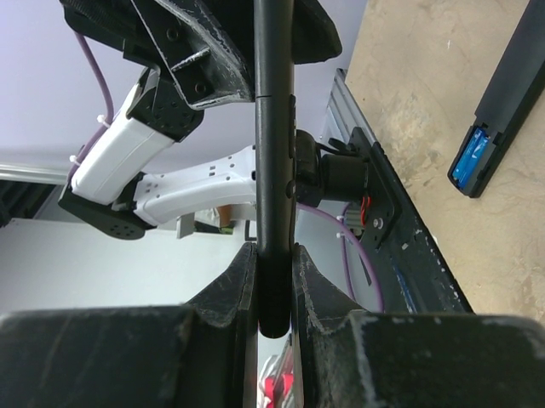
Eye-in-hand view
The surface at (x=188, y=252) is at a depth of 8.9 ft.
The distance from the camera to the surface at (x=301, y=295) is 0.3 ft.
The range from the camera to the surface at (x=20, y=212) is 9.4 ft.
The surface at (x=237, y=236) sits 9.4 ft from the camera.
